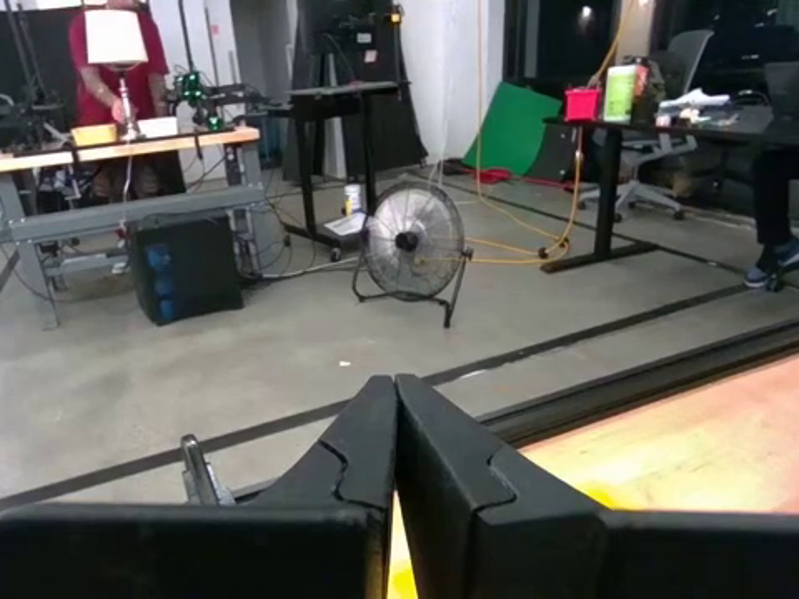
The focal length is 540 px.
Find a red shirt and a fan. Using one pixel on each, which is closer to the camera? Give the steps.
Red shirt: at (95, 115), depth ≈ 261.6 cm
Fan: at (413, 252), depth ≈ 232.3 cm
Compare the depths: 232.3 < 261.6
Answer: fan
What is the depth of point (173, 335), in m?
2.444
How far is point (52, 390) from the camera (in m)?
2.084
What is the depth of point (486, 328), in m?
2.235
